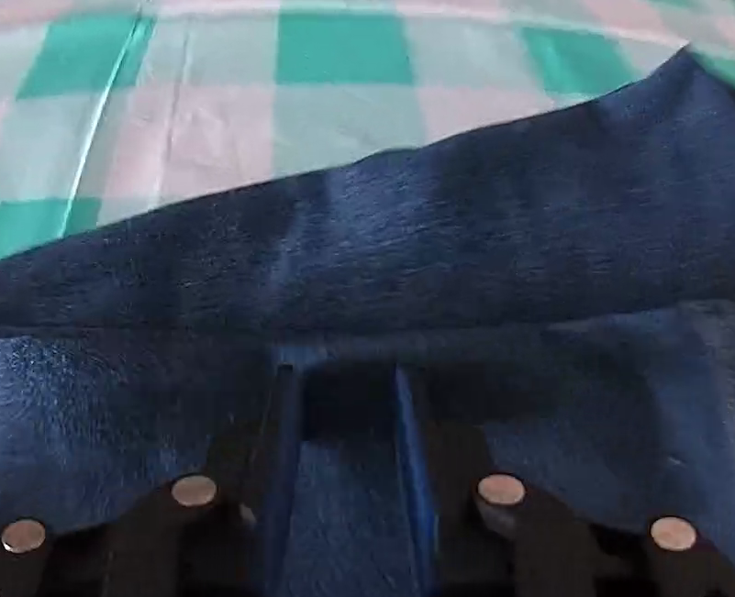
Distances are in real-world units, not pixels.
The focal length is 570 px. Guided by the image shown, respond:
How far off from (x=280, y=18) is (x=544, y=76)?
0.414ft

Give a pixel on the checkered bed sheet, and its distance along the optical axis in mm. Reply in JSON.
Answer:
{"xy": [206, 46], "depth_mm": 224}

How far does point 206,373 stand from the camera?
135mm

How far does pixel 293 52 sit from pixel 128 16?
9.3 centimetres

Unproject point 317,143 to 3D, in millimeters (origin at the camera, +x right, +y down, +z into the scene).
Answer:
(-18, -55, 197)

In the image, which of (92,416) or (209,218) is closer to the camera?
(92,416)

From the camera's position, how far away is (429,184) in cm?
16.6

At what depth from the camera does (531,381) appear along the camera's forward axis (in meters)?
0.141

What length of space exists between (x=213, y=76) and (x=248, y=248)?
0.099 meters

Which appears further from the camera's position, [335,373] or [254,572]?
[335,373]

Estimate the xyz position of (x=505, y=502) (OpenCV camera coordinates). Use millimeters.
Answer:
(20, 30, 77)

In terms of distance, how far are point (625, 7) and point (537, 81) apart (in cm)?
12.7

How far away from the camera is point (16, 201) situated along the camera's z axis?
172 millimetres

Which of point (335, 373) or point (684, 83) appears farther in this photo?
point (684, 83)

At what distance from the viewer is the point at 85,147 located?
18.8 cm

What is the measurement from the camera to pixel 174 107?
202mm

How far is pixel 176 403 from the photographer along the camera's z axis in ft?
0.429

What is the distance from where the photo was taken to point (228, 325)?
146mm
